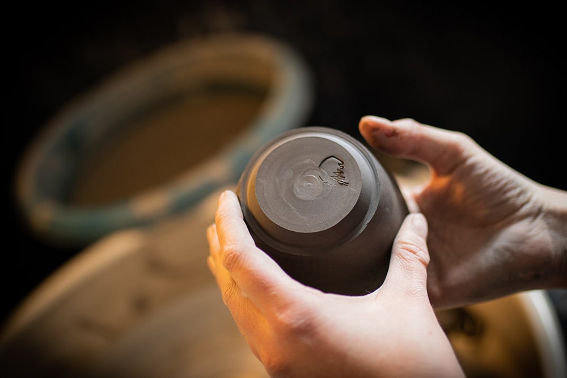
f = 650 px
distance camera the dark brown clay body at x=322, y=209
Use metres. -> 0.286
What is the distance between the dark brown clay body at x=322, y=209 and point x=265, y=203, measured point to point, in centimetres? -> 2.6
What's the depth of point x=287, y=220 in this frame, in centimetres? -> 28.6
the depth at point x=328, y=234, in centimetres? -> 28.5
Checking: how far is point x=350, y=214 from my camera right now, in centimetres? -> 28.5
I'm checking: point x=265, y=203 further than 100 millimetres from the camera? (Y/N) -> Y
